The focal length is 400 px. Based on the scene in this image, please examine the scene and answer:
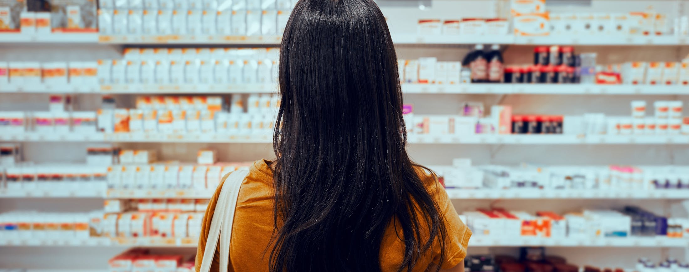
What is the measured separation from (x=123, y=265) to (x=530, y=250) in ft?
9.65

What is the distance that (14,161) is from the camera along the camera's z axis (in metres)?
2.96

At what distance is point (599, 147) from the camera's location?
316 cm

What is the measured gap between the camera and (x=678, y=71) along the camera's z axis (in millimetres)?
2738

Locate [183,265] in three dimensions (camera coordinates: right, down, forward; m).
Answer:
(-1.12, 0.90, 2.80)

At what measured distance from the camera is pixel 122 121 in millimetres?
2697

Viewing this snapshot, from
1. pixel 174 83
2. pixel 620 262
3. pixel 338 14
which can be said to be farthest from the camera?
pixel 620 262

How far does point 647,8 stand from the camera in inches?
117

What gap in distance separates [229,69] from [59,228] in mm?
1628

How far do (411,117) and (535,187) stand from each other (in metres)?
0.99

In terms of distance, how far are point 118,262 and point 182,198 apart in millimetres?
619

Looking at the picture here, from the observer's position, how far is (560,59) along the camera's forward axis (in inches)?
109

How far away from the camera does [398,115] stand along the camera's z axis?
87 cm

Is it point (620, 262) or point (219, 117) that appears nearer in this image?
point (219, 117)

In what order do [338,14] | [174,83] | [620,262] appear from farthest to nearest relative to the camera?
1. [620,262]
2. [174,83]
3. [338,14]

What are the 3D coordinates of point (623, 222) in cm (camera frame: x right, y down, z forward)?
(191, 59, 275)

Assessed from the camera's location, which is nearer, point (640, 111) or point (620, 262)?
point (640, 111)

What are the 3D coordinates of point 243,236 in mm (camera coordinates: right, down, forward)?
(-216, 215, 859)

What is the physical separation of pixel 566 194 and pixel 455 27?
4.41 feet

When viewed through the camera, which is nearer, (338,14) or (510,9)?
(338,14)

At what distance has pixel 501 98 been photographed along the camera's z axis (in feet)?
9.78

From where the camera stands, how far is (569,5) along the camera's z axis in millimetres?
3113

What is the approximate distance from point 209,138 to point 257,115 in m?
0.34
